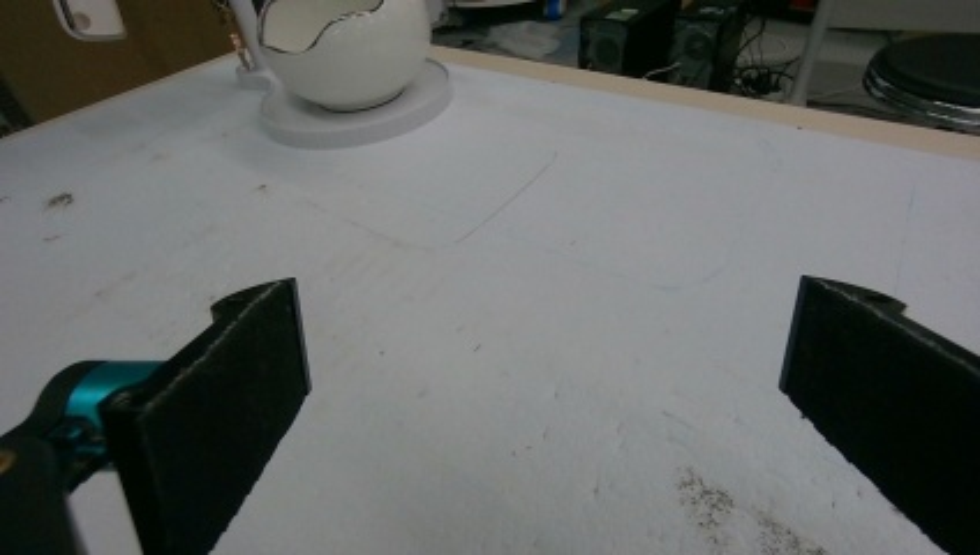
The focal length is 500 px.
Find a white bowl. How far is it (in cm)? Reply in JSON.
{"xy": [345, 47], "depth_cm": 34.9}
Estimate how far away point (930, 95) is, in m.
0.795
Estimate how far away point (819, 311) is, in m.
0.082
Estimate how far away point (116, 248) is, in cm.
31.5
